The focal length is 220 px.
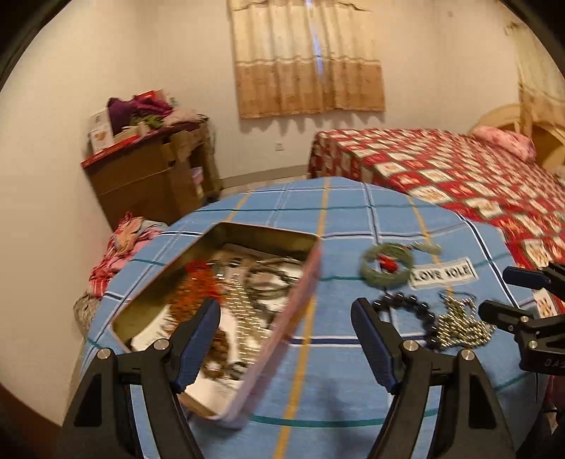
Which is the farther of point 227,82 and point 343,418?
point 227,82

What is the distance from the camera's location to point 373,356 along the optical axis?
7.9cm

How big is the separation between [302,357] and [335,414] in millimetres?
59

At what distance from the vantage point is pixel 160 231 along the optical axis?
1.04 meters

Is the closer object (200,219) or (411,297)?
(411,297)

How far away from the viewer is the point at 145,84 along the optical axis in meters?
1.35

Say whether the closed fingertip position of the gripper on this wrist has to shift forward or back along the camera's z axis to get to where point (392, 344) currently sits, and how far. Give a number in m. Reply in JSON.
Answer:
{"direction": "back", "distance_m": 0.059}

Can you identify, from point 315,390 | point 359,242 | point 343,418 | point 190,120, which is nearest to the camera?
point 343,418

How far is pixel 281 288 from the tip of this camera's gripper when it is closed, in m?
0.10

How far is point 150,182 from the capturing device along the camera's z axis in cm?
97.6

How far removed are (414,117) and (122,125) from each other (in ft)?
9.11

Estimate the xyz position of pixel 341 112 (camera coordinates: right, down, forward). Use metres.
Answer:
(0.582, -1.344, 1.885)

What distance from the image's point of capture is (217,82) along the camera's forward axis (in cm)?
157.4

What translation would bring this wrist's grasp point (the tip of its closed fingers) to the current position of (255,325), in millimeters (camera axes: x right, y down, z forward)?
(-28, 43, 64)

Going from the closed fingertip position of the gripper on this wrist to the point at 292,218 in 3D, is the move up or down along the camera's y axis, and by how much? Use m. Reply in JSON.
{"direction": "up", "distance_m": 0.074}

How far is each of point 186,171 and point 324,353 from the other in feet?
4.32

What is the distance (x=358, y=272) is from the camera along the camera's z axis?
0.23 meters

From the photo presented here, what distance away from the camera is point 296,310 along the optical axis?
6.90 inches

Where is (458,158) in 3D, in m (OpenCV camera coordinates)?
(0.721, -0.352, 0.633)

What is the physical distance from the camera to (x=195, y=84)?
1540 millimetres

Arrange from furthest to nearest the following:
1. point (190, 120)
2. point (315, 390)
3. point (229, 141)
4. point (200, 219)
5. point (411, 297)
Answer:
point (229, 141)
point (190, 120)
point (200, 219)
point (411, 297)
point (315, 390)

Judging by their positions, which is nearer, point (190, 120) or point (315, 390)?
point (315, 390)

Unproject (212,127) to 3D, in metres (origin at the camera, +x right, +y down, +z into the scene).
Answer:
(-0.720, -1.142, 1.847)

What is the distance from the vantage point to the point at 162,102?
1130 mm

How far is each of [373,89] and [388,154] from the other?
1.72m

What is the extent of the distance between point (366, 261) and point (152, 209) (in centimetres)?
120.7

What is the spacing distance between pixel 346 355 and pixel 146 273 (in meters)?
0.28
